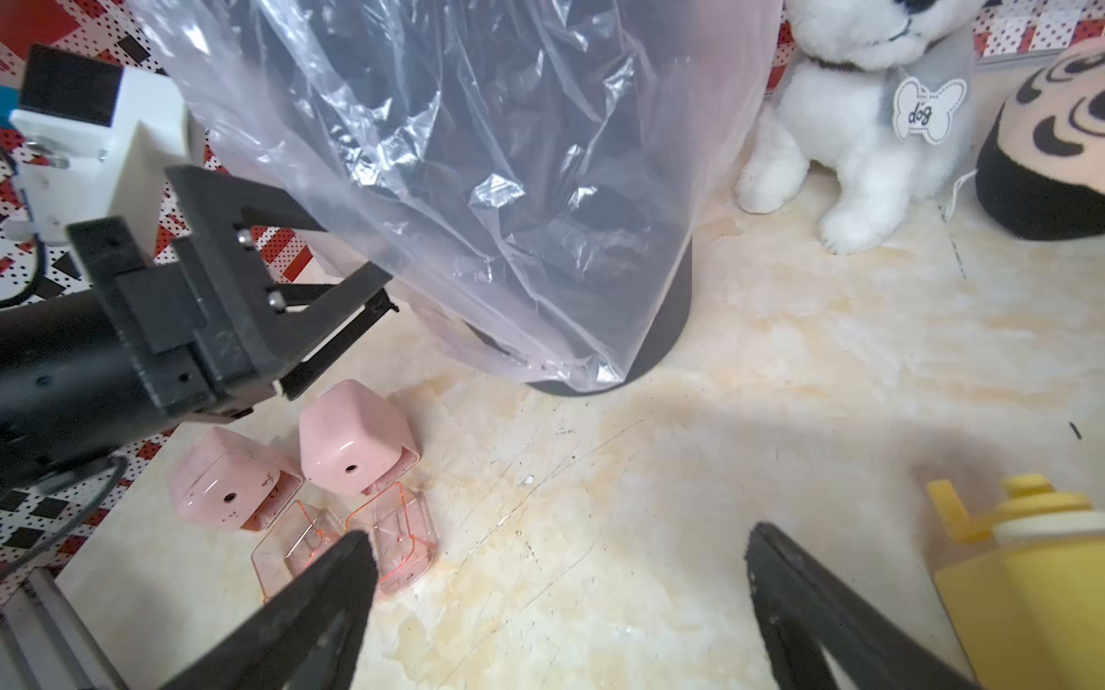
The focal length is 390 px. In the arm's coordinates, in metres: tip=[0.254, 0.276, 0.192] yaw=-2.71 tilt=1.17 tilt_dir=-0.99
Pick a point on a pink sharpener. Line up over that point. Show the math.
Pink sharpener: at (236, 482)
Spot straight below the gripper: (661, 628)
Error right in the image ≈ -0.320 m
Error up in the image ≈ 0.091 m
Image right, in the arm's axes = (cos(yaw), sin(yaw)) = (cos(-2.71), sin(-2.71)) = (-0.908, -0.418)
Image up, in the arm's axes = (-sin(yaw), cos(yaw)) = (0.418, -0.908)
Move = error right * image right + error up * image up = -0.320 * (-0.908, -0.418) + 0.091 * (0.418, -0.908) = (0.329, 0.051) m
New position = tip + move = (0.254, 0.276) + (0.329, 0.051) = (0.583, 0.327) m
Length of the move = sqrt(0.329^2 + 0.051^2) = 0.333 m
Lined up before moving (within 0.02 m)? 0.333 >= 0.02, so no
